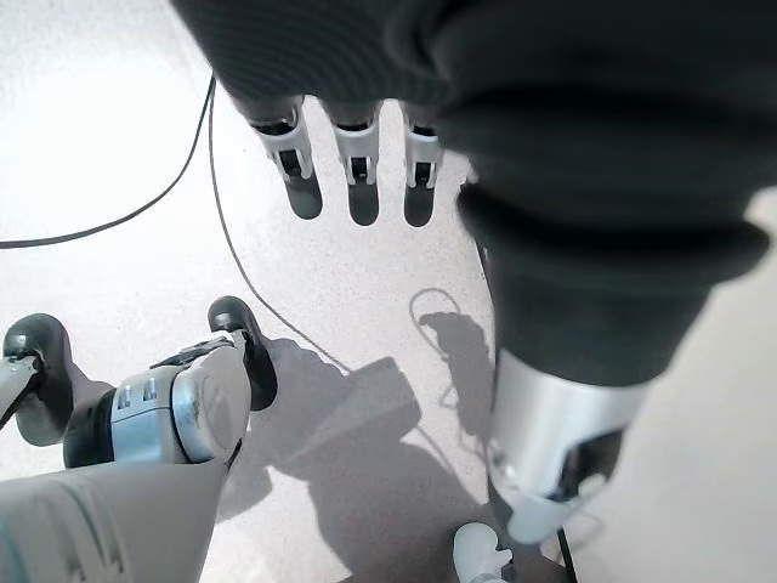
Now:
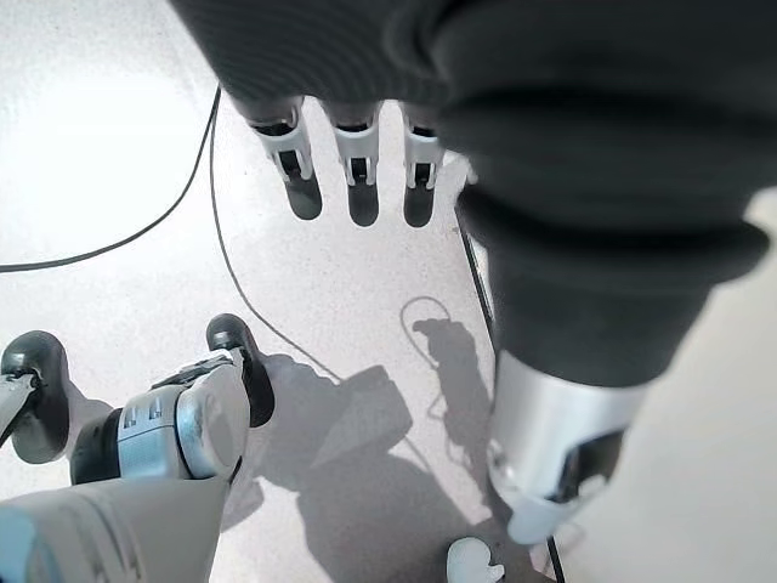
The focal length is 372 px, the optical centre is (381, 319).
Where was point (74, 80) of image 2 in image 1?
[70, 57]
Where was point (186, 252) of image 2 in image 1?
[186, 232]
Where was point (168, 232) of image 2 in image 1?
[167, 212]
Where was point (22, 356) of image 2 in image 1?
[24, 338]
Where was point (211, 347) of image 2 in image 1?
[213, 329]
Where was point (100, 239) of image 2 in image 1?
[99, 220]
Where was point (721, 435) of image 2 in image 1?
[746, 413]
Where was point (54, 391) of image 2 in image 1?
[56, 373]
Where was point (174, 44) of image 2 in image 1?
[170, 17]
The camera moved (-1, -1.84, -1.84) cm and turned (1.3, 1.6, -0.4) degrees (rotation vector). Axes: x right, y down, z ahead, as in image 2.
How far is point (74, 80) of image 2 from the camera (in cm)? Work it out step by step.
Same point in image 1: (70, 57)
Lens distortion: too large to triangulate
Depth ≈ 60.6 cm
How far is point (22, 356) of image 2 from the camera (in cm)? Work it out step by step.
Same point in image 1: (24, 338)
Lens distortion: too large to triangulate
Depth ≈ 53.8 cm
